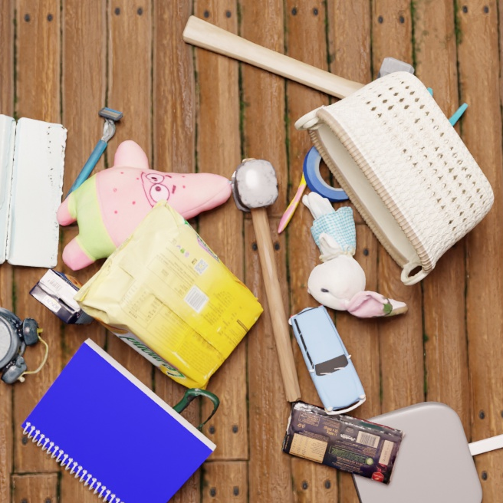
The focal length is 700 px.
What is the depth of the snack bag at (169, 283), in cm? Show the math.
Opposite edges: (113, 251), (230, 354)
Physical size ~ 19.3 cm
Apparent size = sqrt((230 - 113)**2 + (354 - 251)**2) = 156 px
Depth = focal length * physical size / apparent size = 700 * 19.3 / 156 = 86.6 cm
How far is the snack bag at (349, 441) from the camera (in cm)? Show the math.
Opposite edges: (287, 425), (396, 458)
Physical size ~ 15.2 cm
Apparent size = sqrt((396 - 287)**2 + (458 - 425)**2) = 114 px
Depth = focal length * physical size / apparent size = 700 * 15.2 / 114 = 93.3 cm
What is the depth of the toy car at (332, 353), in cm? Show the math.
Opposite edges: (305, 308), (349, 411)
Physical size ~ 14.8 cm
Apparent size = sqrt((349 - 305)**2 + (411 - 308)**2) = 112 px
Depth = focal length * physical size / apparent size = 700 * 14.8 / 112 = 92.5 cm
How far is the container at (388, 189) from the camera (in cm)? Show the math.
Opposite edges: (315, 108), (430, 272)
Physical size ~ 24.9 cm
Apparent size = sqrt((430 - 315)**2 + (272 - 108)**2) = 200 px
Depth = focal length * physical size / apparent size = 700 * 24.9 / 200 = 87.2 cm
